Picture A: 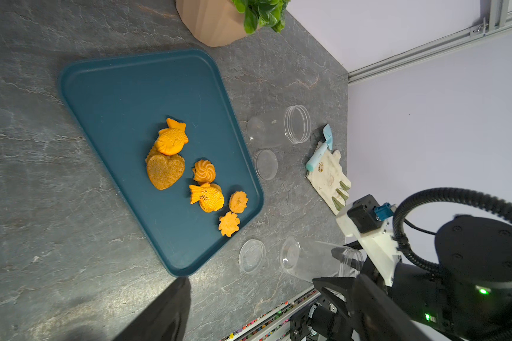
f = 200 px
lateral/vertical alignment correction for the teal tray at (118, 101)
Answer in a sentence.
The lateral and vertical move bringing the gripper in line with the teal tray at (118, 101) is 194 millimeters left and 51 millimeters up.
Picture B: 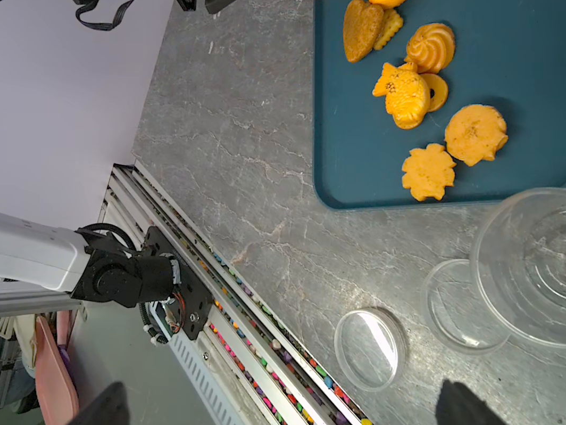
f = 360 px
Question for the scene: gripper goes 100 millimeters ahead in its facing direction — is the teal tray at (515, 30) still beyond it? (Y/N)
Y
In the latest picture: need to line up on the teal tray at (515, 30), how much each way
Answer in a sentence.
The horizontal and vertical correction to target the teal tray at (515, 30) is 172 millimeters right and 76 millimeters up.
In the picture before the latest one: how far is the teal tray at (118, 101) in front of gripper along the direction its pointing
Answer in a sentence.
In the gripper's forward direction, the gap from the tips to the teal tray at (118, 101) measures 210 millimeters.
